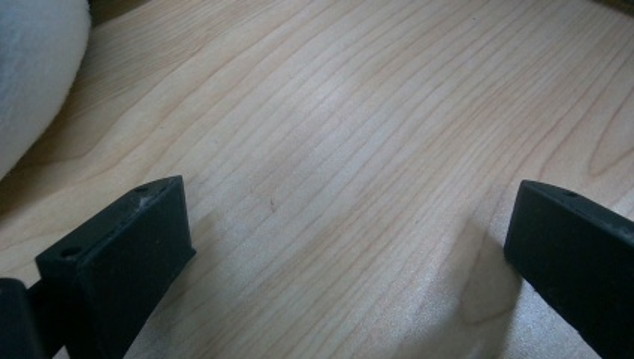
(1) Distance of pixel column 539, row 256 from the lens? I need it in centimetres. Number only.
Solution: 7.6
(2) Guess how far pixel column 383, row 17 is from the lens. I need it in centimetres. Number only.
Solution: 13.7
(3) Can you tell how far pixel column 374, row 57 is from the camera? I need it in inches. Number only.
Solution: 5.0
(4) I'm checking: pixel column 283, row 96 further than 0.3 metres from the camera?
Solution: no
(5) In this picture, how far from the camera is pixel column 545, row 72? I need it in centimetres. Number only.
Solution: 12.5
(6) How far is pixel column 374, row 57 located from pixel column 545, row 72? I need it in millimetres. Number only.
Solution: 66
